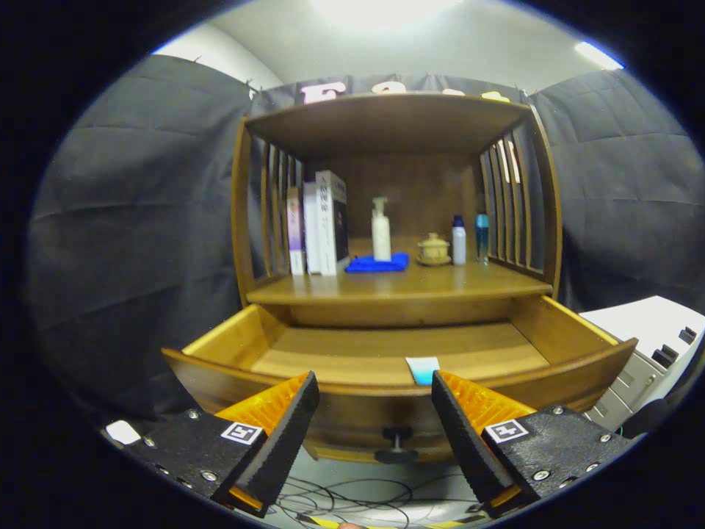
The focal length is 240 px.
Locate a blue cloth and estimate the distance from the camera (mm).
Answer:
(374,266), 552 mm

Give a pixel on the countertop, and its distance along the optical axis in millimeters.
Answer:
(403, 283), 427 millimeters

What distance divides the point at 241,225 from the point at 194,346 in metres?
0.24

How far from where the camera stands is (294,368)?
35.7 cm

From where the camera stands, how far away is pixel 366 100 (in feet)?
1.04

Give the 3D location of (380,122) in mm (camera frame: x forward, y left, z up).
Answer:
(409, -50, 335)

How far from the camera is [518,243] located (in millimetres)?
429

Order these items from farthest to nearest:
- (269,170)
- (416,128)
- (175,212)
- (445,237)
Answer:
(175,212)
(445,237)
(269,170)
(416,128)

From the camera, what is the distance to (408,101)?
1.030 feet

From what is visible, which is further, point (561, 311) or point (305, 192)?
point (305, 192)

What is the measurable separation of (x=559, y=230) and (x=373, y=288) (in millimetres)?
343

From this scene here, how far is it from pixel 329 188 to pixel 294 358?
410mm

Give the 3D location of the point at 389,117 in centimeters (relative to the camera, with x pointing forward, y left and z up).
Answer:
(38.8, -6.5, 33.4)

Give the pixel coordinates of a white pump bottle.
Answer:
[380,231]

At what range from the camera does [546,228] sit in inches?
11.96

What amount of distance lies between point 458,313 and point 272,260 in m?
0.44

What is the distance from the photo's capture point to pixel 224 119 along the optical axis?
899 millimetres

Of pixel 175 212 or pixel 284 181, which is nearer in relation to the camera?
pixel 284 181

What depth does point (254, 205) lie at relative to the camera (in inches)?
38.46

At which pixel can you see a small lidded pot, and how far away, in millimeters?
(433, 250), 552 millimeters

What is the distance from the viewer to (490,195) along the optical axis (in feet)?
1.85
